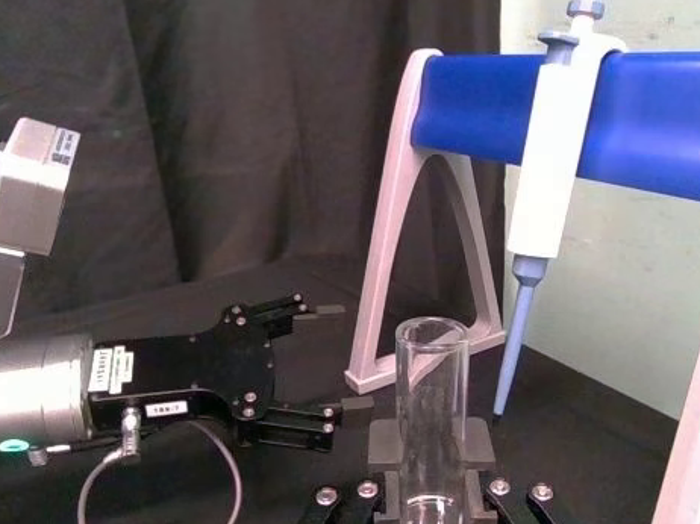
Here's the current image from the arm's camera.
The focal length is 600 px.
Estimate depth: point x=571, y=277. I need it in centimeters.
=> 85.4 cm
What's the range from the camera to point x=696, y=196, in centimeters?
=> 27.0 cm
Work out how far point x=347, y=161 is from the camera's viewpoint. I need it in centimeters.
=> 82.1 cm
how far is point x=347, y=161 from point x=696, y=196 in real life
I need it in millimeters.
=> 585 mm
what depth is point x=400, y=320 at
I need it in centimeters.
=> 64.4 cm
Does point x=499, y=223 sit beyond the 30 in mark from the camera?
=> Yes
